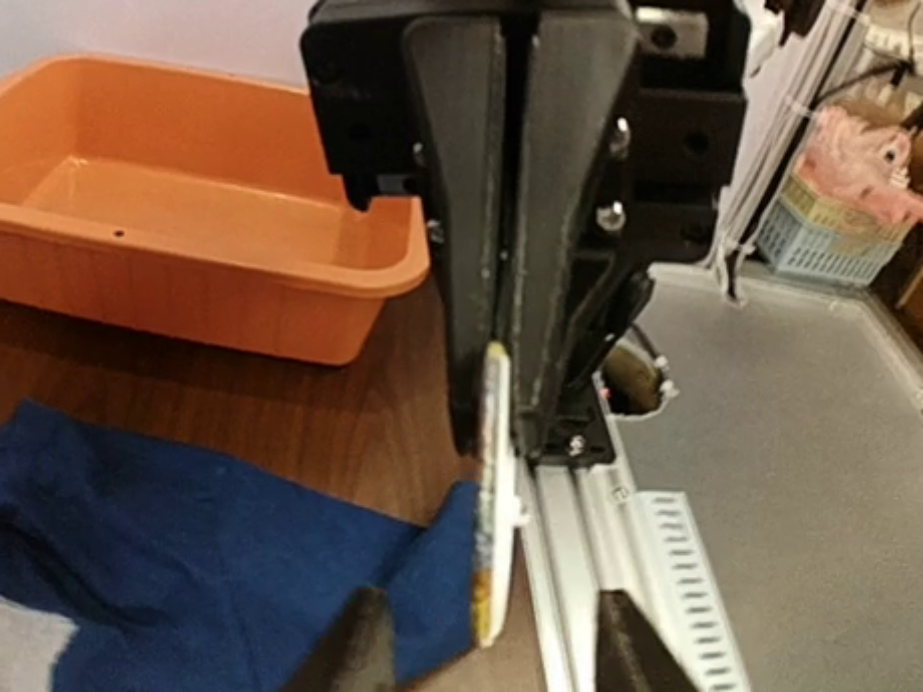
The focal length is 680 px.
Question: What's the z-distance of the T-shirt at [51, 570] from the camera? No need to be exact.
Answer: 27cm

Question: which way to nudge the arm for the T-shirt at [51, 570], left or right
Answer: left

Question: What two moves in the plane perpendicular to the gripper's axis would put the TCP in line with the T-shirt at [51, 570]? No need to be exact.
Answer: left: 22cm, down: 17cm

